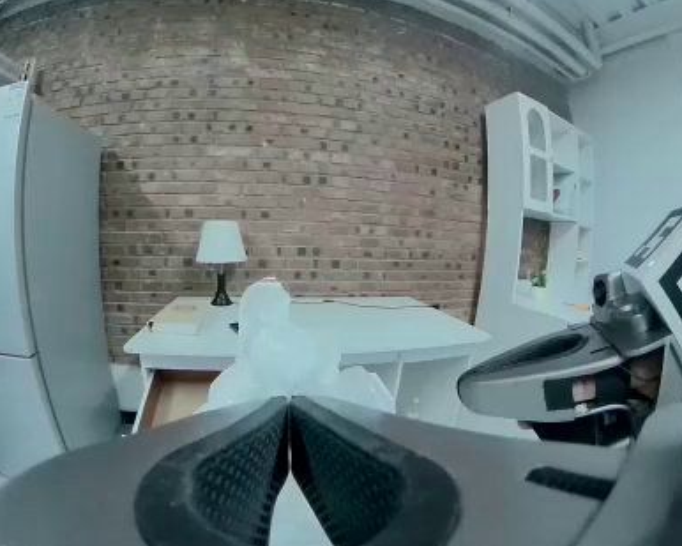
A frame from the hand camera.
How much farther than pixel (368, 318) is pixel (357, 297) from the camera? A rough figure will do. 1 foot farther.
What's the as-the-crow-flies distance from pixel (484, 237) to pixel (357, 297)? A rough figure will do. About 3 feet, straight-line.
distance from pixel (368, 318) to pixel (338, 43)? A rough figure will do. Around 5 feet, point to point.
Please tell me the depth of pixel (484, 237) as seen from the camera. A rough figure will do. About 6 feet.
How far off is pixel (394, 101) from whoever took this picture? A rough figure will do. Estimated at 5 feet.
As seen in the photo, which lies farther from the camera: pixel (338, 43) or pixel (121, 218)? Pixel (338, 43) sits farther back.
